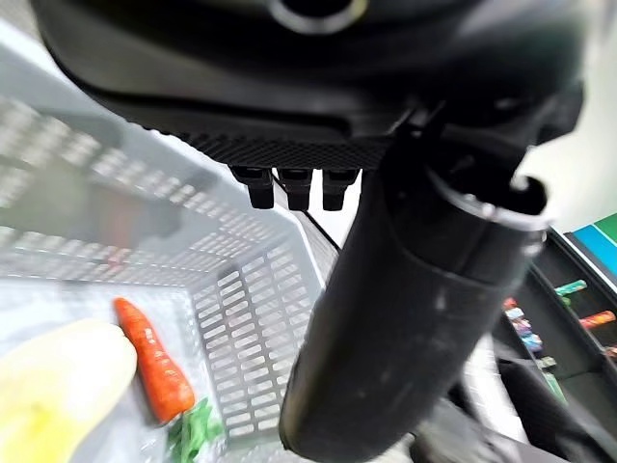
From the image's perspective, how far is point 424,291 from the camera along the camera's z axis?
2.40 inches

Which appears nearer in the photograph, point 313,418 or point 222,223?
point 313,418

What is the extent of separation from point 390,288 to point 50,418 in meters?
0.241

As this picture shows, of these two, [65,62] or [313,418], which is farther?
[313,418]

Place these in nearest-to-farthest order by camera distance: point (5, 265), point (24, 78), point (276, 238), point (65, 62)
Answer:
point (65, 62), point (24, 78), point (5, 265), point (276, 238)

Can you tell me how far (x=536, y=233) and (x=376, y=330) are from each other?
0.038 metres

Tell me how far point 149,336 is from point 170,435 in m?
0.096

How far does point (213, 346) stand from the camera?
35.9 centimetres

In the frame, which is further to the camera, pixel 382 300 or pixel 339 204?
pixel 339 204

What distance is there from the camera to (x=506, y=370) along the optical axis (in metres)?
0.171

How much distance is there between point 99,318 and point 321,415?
27.6cm

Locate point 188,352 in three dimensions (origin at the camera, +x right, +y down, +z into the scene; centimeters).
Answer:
(-15.9, 12.8, 34.4)

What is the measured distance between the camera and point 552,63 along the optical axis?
0.143 ft

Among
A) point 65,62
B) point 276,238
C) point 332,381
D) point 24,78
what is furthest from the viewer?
point 276,238

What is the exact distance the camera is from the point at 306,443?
0.110 metres

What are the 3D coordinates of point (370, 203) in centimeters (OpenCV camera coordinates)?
(1.0, -0.9, 6.3)

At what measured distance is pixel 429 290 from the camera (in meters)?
0.061

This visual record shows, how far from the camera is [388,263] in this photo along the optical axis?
0.062 metres

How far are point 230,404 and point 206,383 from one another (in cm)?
3.8

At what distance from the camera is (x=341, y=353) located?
0.251 feet

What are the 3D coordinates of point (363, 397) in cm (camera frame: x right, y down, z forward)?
(1.1, 4.3, 8.2)

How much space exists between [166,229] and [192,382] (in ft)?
0.598

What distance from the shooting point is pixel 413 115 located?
2.07 inches
